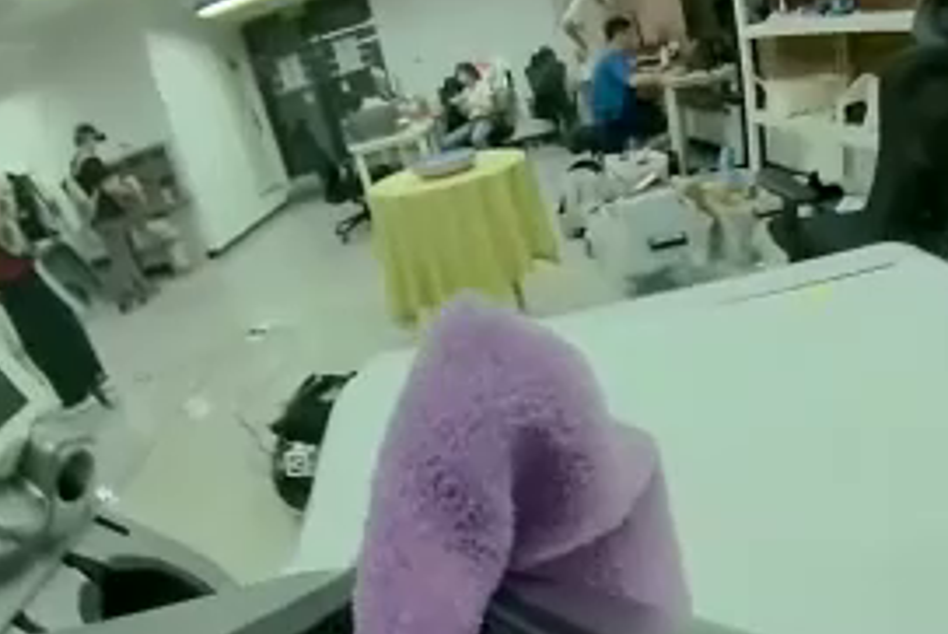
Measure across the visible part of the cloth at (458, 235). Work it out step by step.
Physical span ≈ 65.1 cm
Edges: (378, 254), (549, 214)
Span in pixels = √((549 − 378)² + (254 − 214)²) = 176 px
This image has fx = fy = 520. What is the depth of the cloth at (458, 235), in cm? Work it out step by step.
Depth = focal length × physical span ÷ span in pixels = 520 × 65.1 ÷ 176 = 192.3 cm
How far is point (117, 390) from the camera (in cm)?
273.6
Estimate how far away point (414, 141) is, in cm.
403.3
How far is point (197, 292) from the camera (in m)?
4.113
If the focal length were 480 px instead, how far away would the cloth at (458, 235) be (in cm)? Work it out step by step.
Depth = focal length × physical span ÷ span in pixels = 480 × 65.1 ÷ 176 = 177.5 cm
